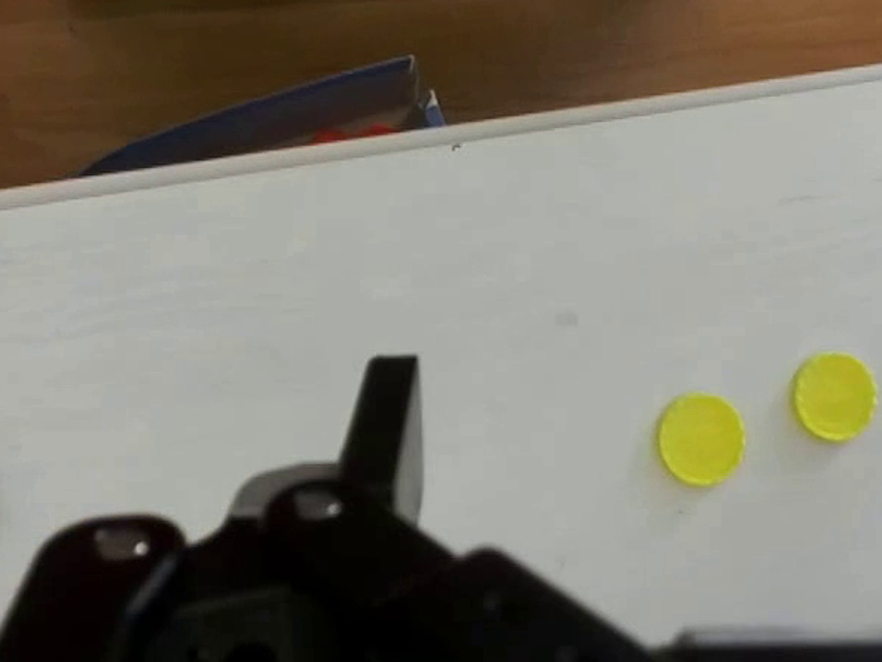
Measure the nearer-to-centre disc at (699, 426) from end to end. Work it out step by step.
True size ≈ 3.3 cm
Edge pixels: (699, 393), (699, 487)
Apparent size = 487 - 393 = 94 px
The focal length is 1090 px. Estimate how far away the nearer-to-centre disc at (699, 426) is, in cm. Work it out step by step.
Distance from the camera = focal length × true size / apparent size = 1090 × 3.3 / 94 = 38.3 cm
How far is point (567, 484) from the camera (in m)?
0.374
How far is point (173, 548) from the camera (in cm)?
10.8
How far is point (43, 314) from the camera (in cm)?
33.7
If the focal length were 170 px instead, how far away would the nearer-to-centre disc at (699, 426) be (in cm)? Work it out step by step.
Distance from the camera = focal length × true size / apparent size = 170 × 3.3 / 94 = 6.0 cm
